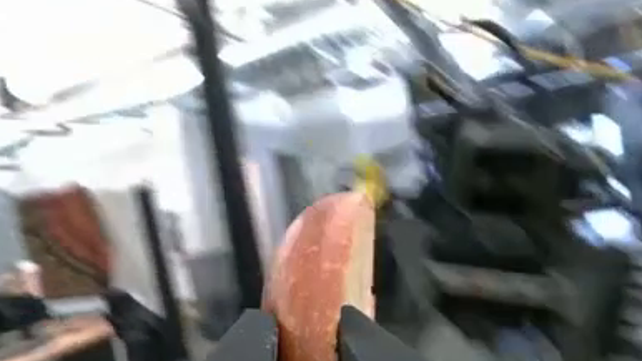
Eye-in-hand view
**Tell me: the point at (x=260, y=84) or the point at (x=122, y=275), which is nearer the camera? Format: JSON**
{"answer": "point at (x=122, y=275)"}

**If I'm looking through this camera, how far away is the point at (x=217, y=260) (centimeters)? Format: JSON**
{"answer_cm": 442}

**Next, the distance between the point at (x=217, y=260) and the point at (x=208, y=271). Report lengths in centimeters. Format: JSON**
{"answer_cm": 13}

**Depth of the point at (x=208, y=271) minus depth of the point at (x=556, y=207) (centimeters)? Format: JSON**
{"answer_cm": 414}

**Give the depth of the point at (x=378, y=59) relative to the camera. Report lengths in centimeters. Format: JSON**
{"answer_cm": 514}

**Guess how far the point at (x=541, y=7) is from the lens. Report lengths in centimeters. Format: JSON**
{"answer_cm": 484}

